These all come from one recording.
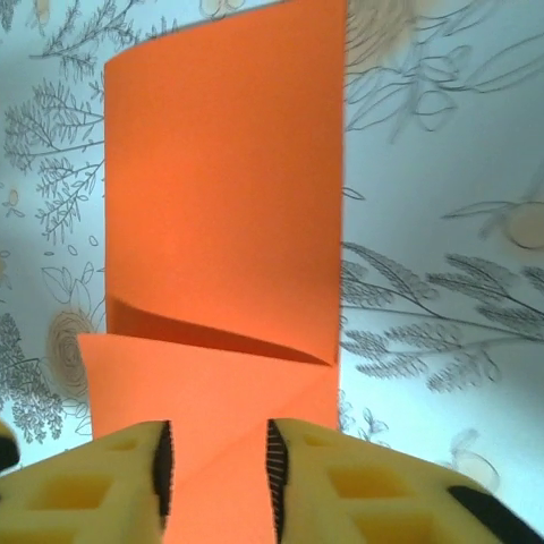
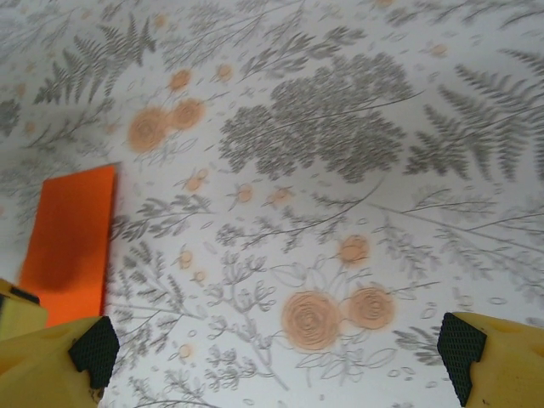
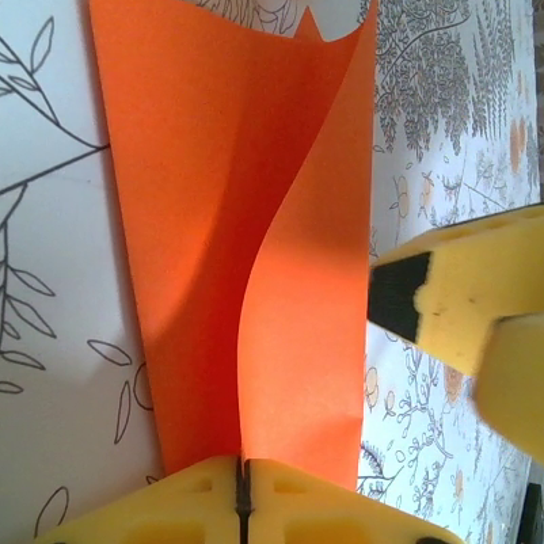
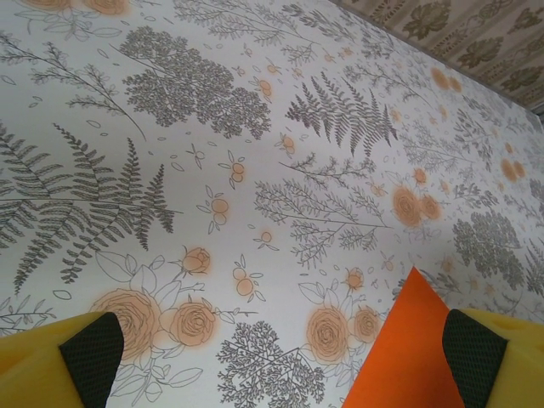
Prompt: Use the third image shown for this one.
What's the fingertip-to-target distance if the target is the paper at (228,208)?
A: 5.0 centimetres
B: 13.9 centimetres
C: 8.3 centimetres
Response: A

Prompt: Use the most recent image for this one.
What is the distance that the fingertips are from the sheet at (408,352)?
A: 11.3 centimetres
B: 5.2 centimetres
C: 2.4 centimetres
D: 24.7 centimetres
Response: D

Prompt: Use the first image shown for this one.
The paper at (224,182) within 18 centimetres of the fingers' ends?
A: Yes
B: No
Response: A

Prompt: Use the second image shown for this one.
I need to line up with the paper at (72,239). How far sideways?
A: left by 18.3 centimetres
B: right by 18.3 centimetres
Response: A

